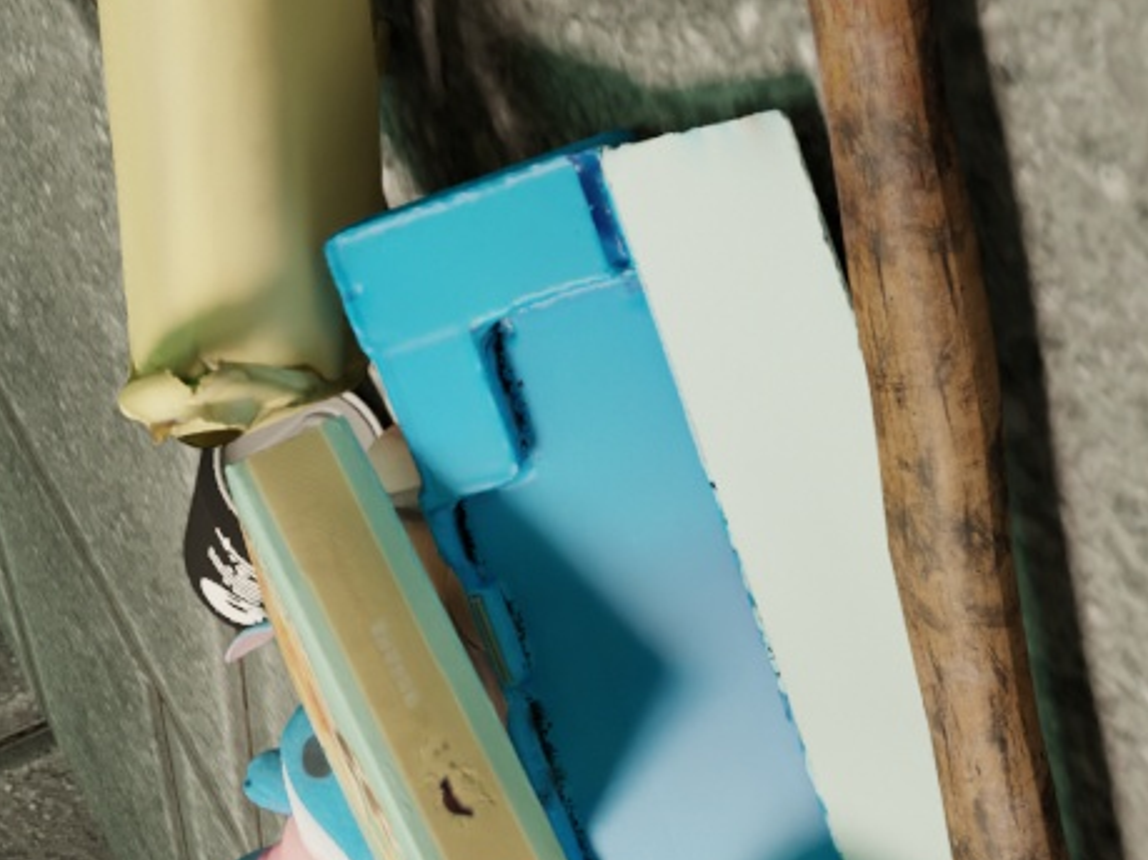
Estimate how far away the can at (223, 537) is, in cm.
97.6
